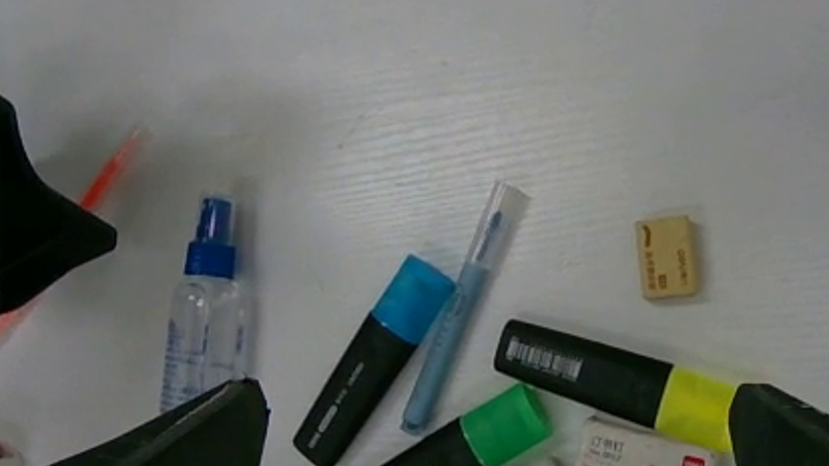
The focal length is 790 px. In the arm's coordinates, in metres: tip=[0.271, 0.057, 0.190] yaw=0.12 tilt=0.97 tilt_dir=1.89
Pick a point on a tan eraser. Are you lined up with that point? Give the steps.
Tan eraser: pixel (667, 240)
Going straight down, the gripper lands at: (620, 377)
Error right in the image ~ 0.020 m
Error up in the image ~ 0.055 m
Image right, in the arm's axes = (cos(yaw), sin(yaw)) = (cos(0.12), sin(0.12)) = (0.993, 0.120)
Image up, in the arm's axes = (-sin(yaw), cos(yaw)) = (-0.120, 0.993)
Move = error right * image right + error up * image up = 0.020 * (0.993, 0.120) + 0.055 * (-0.120, 0.993) = (0.013, 0.057) m
Target = tip + move = (0.271, 0.057) + (0.013, 0.057) = (0.284, 0.114) m
Length of the move = sqrt(0.013**2 + 0.057**2) = 0.058 m
Lined up (within 0.02 m)? 0.058 >= 0.02, so no
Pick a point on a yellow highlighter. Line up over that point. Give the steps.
Yellow highlighter: pixel (663, 396)
Going straight down, the gripper lands at: (620, 377)
Error right in the image ~ 0.017 m
Error up in the image ~ -0.008 m
Image right, in the arm's axes = (cos(yaw), sin(yaw)) = (cos(0.12), sin(0.12)) = (0.993, 0.120)
Image up, in the arm's axes = (-sin(yaw), cos(yaw)) = (-0.120, 0.993)
Move = error right * image right + error up * image up = 0.017 * (0.993, 0.120) + (-0.008) * (-0.120, 0.993) = (0.018, -0.006) m
Target = tip + move = (0.271, 0.057) + (0.018, -0.006) = (0.289, 0.051) m
Length of the move = sqrt(0.018**2 + (-0.006)**2) = 0.019 m
Lined up before moving (within 0.02 m)? 0.019 < 0.02, so yes
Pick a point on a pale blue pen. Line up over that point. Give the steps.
Pale blue pen: pixel (506, 205)
Going straight down, the gripper lands at: (620, 377)
Error right in the image ~ -0.050 m
Error up in the image ~ 0.075 m
Image right, in the arm's axes = (cos(yaw), sin(yaw)) = (cos(0.12), sin(0.12)) = (0.993, 0.120)
Image up, in the arm's axes = (-sin(yaw), cos(yaw)) = (-0.120, 0.993)
Move = error right * image right + error up * image up = -0.050 * (0.993, 0.120) + 0.075 * (-0.120, 0.993) = (-0.059, 0.068) m
Target = tip + move = (0.271, 0.057) + (-0.059, 0.068) = (0.212, 0.125) m
Length of the move = sqrt((-0.059)**2 + 0.068**2) = 0.090 m
Lined up before moving (within 0.02 m)? 0.090 >= 0.02, so no
